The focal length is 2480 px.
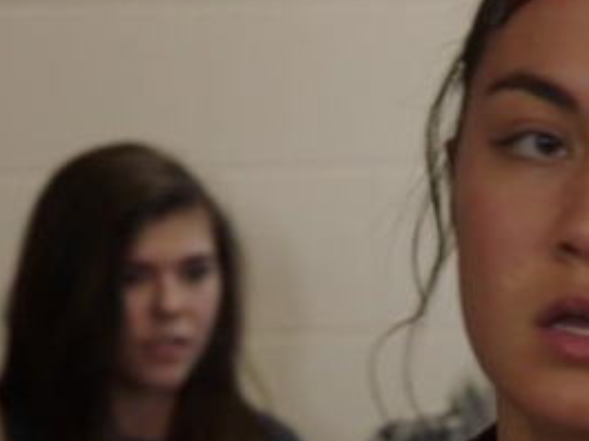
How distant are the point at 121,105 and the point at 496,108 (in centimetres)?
216

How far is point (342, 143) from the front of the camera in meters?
3.44

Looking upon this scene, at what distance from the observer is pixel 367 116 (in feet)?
11.3

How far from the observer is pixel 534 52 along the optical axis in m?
1.29

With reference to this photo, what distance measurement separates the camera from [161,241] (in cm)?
319

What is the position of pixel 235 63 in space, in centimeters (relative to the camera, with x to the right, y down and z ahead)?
(-8, -22, 343)

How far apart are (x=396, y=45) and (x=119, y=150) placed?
1.54ft

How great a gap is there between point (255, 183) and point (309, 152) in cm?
9

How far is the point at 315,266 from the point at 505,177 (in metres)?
2.18

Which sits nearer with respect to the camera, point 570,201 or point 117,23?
point 570,201

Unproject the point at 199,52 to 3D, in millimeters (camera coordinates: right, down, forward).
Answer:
(-129, -230, 3424)

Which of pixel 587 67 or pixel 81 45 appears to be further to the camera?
pixel 81 45

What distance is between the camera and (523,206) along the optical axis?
4.11 feet

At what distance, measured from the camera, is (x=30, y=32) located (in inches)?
134

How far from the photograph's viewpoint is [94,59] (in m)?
3.41

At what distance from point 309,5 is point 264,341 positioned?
0.47 m

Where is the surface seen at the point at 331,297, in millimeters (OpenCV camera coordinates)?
(51, 107, 3451)

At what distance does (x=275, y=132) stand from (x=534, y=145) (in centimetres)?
217

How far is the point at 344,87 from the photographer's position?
3.44 m

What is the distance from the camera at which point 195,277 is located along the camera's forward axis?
3222 mm

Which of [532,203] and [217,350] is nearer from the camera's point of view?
[532,203]
